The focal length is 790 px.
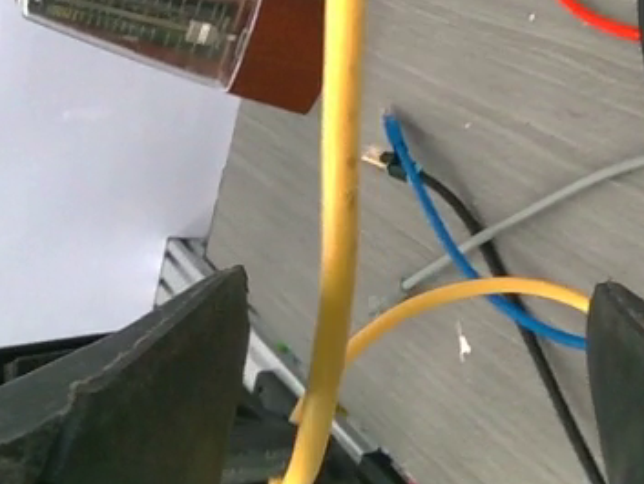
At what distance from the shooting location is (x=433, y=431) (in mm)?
479

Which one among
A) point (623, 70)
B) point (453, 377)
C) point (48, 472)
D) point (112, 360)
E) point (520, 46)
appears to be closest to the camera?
point (48, 472)

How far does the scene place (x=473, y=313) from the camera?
45.0 cm

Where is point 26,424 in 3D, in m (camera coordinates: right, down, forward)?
(-0.029, 0.018, 0.083)

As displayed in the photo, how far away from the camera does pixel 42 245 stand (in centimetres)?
73.7

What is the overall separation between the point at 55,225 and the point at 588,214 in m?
0.51

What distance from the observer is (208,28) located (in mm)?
530

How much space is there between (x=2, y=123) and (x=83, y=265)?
0.16 metres

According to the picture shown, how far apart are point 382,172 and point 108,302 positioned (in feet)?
1.26

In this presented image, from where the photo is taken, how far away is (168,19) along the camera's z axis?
0.52 meters

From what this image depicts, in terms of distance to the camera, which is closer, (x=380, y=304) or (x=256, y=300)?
(x=380, y=304)

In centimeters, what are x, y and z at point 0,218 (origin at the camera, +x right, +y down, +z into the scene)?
(-26.8, -2.1, 70.6)

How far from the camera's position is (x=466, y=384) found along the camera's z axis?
45.6 centimetres

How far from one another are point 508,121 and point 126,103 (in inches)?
15.64

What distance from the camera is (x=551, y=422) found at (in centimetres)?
40.2

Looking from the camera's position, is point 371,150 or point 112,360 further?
point 371,150

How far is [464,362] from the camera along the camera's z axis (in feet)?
1.50

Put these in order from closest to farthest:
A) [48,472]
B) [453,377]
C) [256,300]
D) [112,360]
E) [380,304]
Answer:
[48,472] < [112,360] < [453,377] < [380,304] < [256,300]

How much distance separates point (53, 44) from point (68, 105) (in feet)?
0.17

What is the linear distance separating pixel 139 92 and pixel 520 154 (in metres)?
0.41

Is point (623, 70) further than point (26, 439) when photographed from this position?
Yes

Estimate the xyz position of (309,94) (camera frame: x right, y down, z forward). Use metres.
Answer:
(-0.008, -0.108, 0.579)

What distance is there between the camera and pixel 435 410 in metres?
0.48
